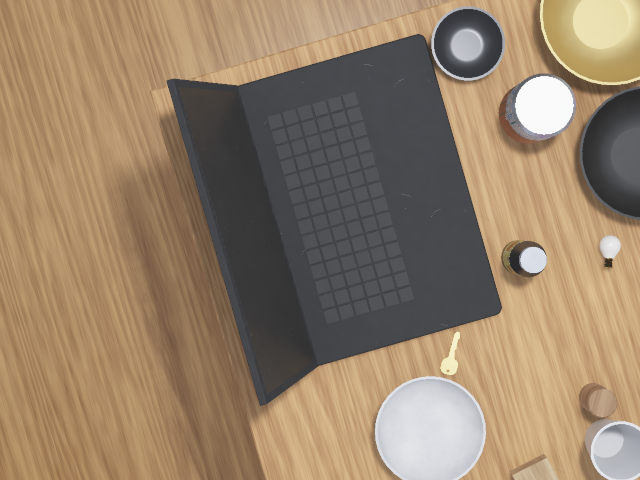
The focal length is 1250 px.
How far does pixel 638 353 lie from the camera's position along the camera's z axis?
153.5 cm

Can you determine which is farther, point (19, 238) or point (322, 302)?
point (19, 238)

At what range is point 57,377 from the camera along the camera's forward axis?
2.38m

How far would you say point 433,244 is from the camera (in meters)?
1.52

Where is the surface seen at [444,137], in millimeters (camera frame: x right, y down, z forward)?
(152, -125, 1519)

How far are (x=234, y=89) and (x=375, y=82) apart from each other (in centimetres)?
17.2

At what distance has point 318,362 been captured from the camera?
152.3 centimetres

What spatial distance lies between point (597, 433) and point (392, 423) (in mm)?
246

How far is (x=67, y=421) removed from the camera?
2.38 m

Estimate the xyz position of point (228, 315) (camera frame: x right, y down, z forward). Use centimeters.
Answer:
(-11.3, 9.3, 153.4)

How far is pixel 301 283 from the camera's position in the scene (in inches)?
59.89

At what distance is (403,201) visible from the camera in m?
1.52

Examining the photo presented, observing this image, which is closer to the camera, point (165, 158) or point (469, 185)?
point (469, 185)

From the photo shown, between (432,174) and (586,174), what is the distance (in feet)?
0.60

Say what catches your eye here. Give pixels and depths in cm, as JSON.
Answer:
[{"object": "bowl", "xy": [468, 43], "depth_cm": 152.5}, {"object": "cylinder", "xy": [598, 400], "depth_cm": 148.1}]

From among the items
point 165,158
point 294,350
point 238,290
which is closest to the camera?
point 238,290

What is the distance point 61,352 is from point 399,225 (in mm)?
1072

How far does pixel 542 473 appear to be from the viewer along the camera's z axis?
59.56 inches
